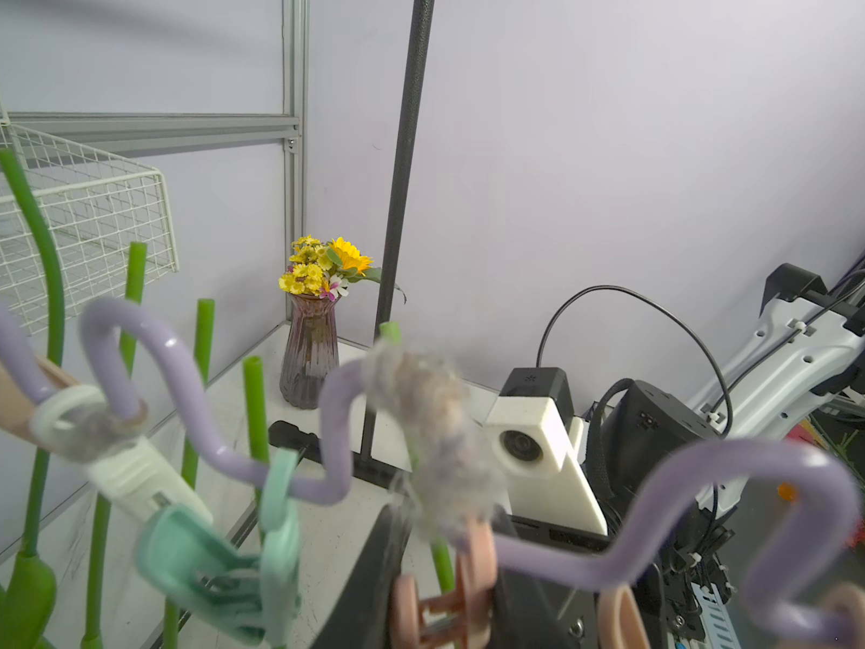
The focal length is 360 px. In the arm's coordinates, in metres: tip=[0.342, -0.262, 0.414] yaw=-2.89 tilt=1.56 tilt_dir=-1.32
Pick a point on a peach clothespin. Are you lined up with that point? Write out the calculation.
Peach clothespin: at (466, 604)
Going straight down, the gripper lands at: (445, 526)
Offset right in the image ≈ 0.003 m
Offset up in the image ≈ -0.022 m
Image right, in the arm's axes = (cos(yaw), sin(yaw)) = (cos(-2.89), sin(-2.89)) = (-0.969, -0.249)
Image up, in the arm's axes = (-sin(yaw), cos(yaw)) = (0.249, -0.969)
Move = offset right × image right + offset up × image up = 0.003 × (-0.969, -0.249) + (-0.022) × (0.249, -0.969) = (-0.008, 0.021) m
Target = tip + move = (0.342, -0.262) + (-0.008, 0.021) = (0.334, -0.241) m
Length of the move = √((-0.008)² + 0.021²) = 0.022 m
Lined up (within 0.02 m)? 0.022 ≥ 0.02, so no
